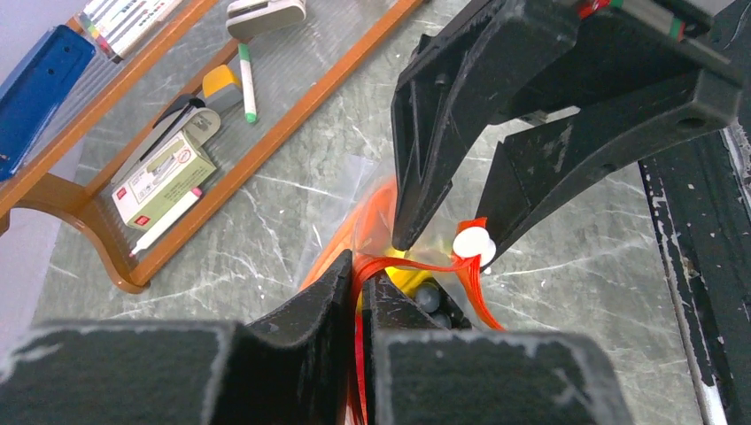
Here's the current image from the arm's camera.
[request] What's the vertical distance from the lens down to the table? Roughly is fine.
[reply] The camera is 349 mm above the table.
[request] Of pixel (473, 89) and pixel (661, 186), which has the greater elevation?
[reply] Of pixel (473, 89) and pixel (661, 186), pixel (473, 89) is higher.
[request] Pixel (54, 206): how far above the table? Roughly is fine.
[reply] Pixel (54, 206) is 80 mm above the table.
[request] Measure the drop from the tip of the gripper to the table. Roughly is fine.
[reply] The fingertips are 211 mm off the table.
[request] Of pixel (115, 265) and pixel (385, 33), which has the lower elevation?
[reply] Of pixel (115, 265) and pixel (385, 33), pixel (385, 33) is lower.
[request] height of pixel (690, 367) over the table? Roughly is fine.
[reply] Relative to the table, the height of pixel (690, 367) is 0 mm.
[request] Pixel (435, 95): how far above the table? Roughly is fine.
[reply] Measured up from the table, pixel (435, 95) is at 206 mm.
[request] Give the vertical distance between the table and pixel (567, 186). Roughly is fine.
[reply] Pixel (567, 186) is 186 mm above the table.
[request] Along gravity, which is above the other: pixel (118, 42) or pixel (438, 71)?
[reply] The one that's higher is pixel (438, 71).
